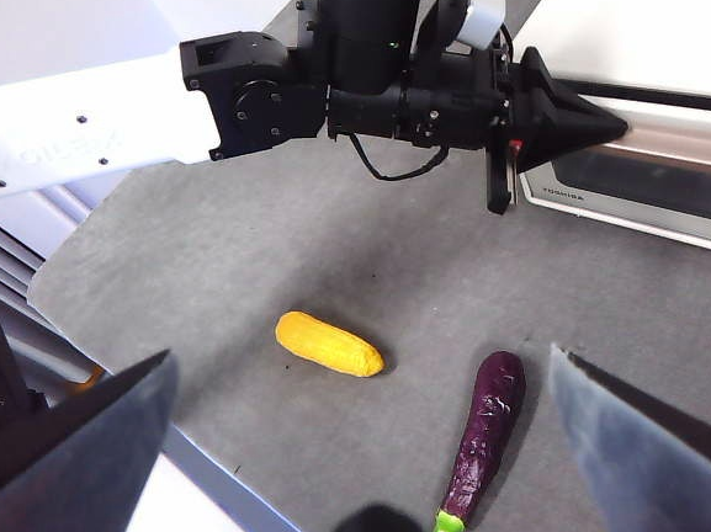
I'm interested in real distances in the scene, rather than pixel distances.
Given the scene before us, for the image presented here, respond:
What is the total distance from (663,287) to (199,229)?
593mm

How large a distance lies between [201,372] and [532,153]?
45.8 centimetres

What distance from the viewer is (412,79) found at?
343 mm

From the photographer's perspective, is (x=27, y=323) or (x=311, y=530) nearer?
(x=311, y=530)

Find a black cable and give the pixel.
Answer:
[426,168]

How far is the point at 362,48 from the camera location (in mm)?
314

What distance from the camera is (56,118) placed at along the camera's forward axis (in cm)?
30.1

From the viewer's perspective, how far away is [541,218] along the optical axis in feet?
1.939

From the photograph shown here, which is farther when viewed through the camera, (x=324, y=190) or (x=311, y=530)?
(x=324, y=190)

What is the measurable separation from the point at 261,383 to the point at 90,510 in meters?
0.534

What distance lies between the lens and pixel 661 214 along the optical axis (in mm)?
484

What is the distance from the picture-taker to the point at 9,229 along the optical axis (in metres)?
1.451

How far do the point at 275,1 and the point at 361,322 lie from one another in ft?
2.851

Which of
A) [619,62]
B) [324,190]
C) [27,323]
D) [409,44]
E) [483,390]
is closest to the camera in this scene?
[409,44]

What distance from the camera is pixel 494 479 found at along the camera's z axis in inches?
18.41

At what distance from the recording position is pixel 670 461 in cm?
8.6

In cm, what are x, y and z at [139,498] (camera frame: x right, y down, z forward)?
(-4.1, 4.4, 10.9)

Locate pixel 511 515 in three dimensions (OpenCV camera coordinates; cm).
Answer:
(12.5, 20.0, 44.8)
